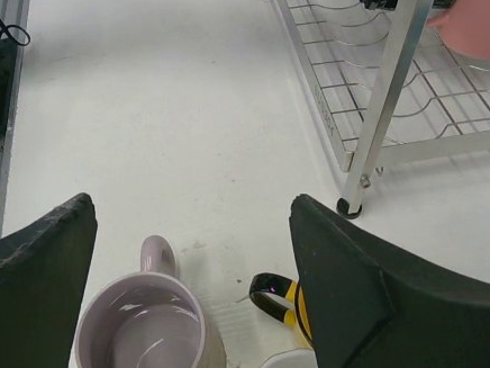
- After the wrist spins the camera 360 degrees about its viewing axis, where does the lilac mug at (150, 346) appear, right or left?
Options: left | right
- left
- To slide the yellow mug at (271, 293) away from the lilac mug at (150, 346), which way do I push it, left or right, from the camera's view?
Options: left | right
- right
